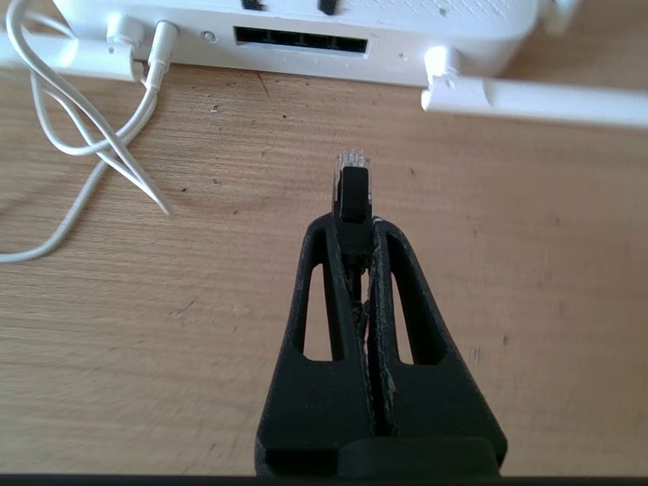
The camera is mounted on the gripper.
Q: Work out how far the bench at pixel (86, 337) is from the camera's viewpoint.
A: About 15.9 centimetres
Q: the depth at the spot at (568, 46)?
A: About 22.7 centimetres
Q: depth of the spot at (441, 368)
A: About 8.3 centimetres
Q: Can you see whether the spot at (250, 25) or the spot at (579, 163) is farther from the camera?
A: The spot at (579, 163)
Q: How far off is the spot at (183, 266) from whoever took this picture?
A: About 16.9 centimetres
Q: What's the distance from my viewpoint to the spot at (95, 196)?
A: About 17.4 centimetres
Q: Let me know the depth of the spot at (443, 196).
A: About 19.0 centimetres
